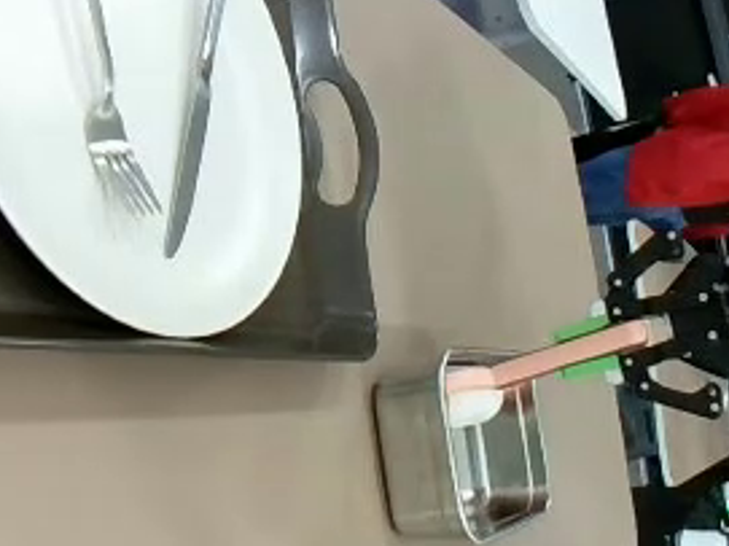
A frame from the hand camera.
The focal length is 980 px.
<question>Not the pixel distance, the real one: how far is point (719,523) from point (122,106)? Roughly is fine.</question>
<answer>They're about 85 inches apart.</answer>
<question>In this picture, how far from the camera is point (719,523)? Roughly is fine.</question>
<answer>Looks like 88 inches.</answer>
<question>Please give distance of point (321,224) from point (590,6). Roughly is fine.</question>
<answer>Straight line: 49 inches.</answer>
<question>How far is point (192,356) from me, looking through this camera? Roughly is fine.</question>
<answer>Somewhere near 19 inches.</answer>
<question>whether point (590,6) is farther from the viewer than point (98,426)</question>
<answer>Yep</answer>
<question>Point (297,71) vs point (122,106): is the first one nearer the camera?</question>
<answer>Nope</answer>
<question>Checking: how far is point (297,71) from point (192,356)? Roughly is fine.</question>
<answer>About 8 inches apart.</answer>
